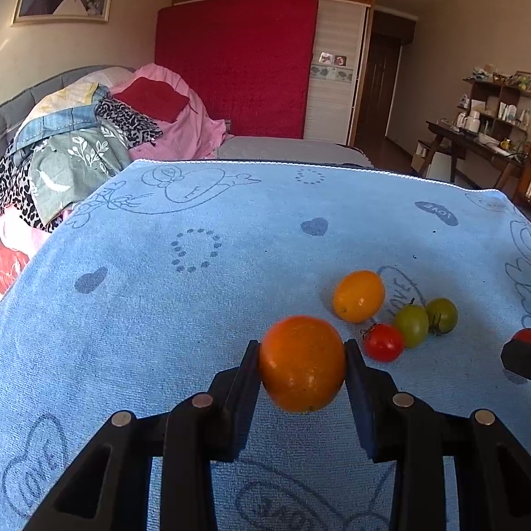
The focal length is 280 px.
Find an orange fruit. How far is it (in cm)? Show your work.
Pixel: (301, 350)
Endpoints: (259, 363), (345, 363)
Size in the image = 345 - 259 = 86 px
Real size ≈ 3.4 cm
Distance = focal length × real size / size in the image = 280 × 3.4 / 86 = 11.1 cm
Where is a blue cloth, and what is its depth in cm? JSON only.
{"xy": [148, 293], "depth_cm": 19.9}
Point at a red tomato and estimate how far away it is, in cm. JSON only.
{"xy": [384, 344], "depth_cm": 17.4}
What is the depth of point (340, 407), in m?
0.153
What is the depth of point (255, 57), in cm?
218.6
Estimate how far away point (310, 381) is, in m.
0.098
